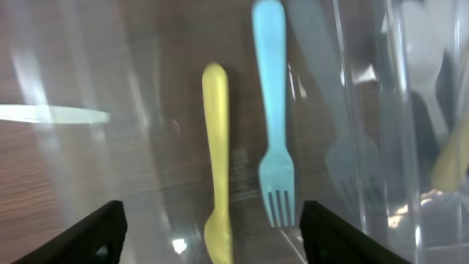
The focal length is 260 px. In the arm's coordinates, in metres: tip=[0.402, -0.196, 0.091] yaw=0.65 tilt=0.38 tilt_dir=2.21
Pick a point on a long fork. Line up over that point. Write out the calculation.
Long fork: pixel (268, 17)
Going straight down, the gripper lands at: (213, 158)
Offset right in the picture ≈ 0.038 m
Offset up in the picture ≈ 0.100 m
Picture right, in the arm's axes = (cos(yaw), sin(yaw)) = (cos(0.65), sin(0.65)) = (0.796, 0.605)
Picture up, in the arm's axes = (-sin(yaw), cos(yaw)) = (-0.605, 0.796)
Move = offset right · picture right + offset up · picture up = 0.038 · (0.796, 0.605) + 0.100 · (-0.605, 0.796) = (-0.030, 0.103) m
Goal = tip + move = (0.402, -0.196) + (-0.030, 0.103) = (0.372, -0.093) m
Length of the move = √((-0.030)² + 0.103²) = 0.107 m
Lined up already (within 0.02 m)? 0.107 ≥ 0.02, so no
